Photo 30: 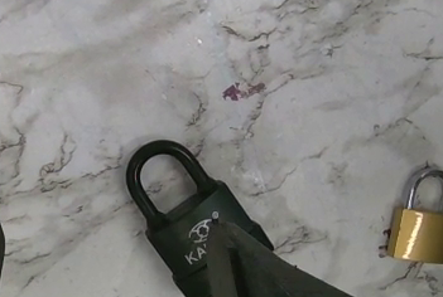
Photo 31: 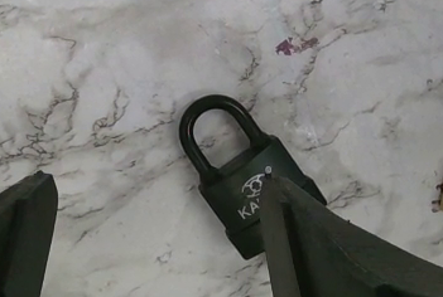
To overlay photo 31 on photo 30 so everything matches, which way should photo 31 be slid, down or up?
down
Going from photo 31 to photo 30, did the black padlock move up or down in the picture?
down
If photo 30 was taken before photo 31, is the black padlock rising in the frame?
yes
